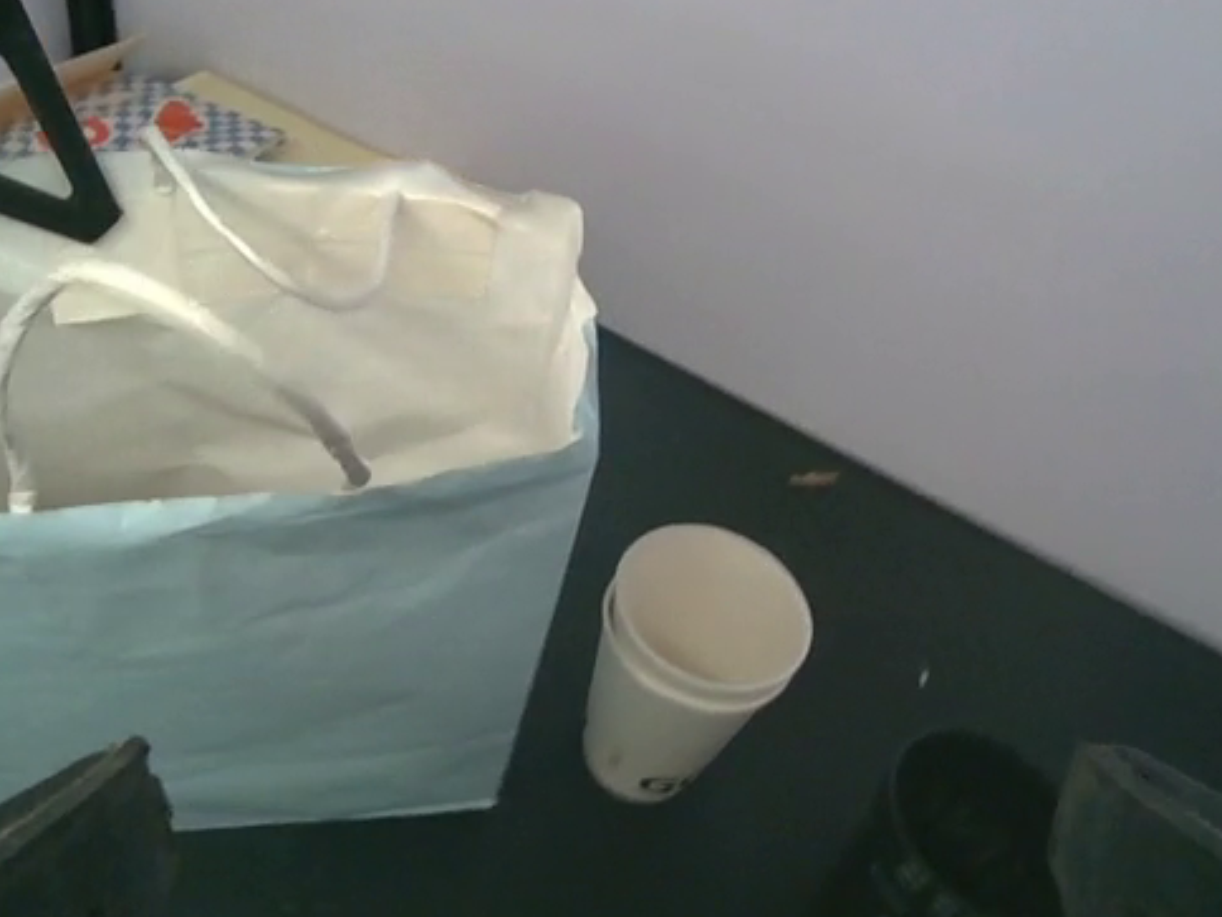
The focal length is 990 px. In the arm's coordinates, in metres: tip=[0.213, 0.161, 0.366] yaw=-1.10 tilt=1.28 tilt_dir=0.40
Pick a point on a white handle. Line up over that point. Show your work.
White handle: pixel (157, 301)
Spot straight below the gripper: below the image
Error right in the image ≈ -0.120 m
Error up in the image ≈ 0.214 m
Image right, in the arm's axes = (cos(yaw), sin(yaw)) = (cos(-1.10), sin(-1.10)) = (0.454, -0.891)
Image up, in the arm's axes = (-sin(yaw), cos(yaw)) = (0.891, 0.454)
Move = error right × image right + error up × image up = -0.120 × (0.454, -0.891) + 0.214 × (0.891, 0.454) = (0.136, 0.204) m
Goal = tip + move = (0.213, 0.161) + (0.136, 0.204) = (0.349, 0.365) m
Distance to move = √(0.136² + 0.204²) = 0.245 m
Lined up to begin with (within 0.02 m)? 0.245 ≥ 0.02, so no
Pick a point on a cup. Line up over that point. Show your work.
Cup: pixel (708, 620)
Spot straight below the gripper: below the image
Error right in the image ≈ 0.115 m
Error up in the image ≈ 0.254 m
Image right, in the arm's axes = (cos(yaw), sin(yaw)) = (cos(-1.10), sin(-1.10)) = (0.454, -0.891)
Image up, in the arm's axes = (-sin(yaw), cos(yaw)) = (0.891, 0.454)
Move = error right × image right + error up × image up = 0.115 × (0.454, -0.891) + 0.254 × (0.891, 0.454) = (0.279, 0.013) m
Goal = tip + move = (0.213, 0.161) + (0.279, 0.013) = (0.492, 0.174) m
Distance to move = √(0.279² + 0.013²) = 0.279 m
Lined up to begin with (within 0.02 m)? 0.279 ≥ 0.02, so no
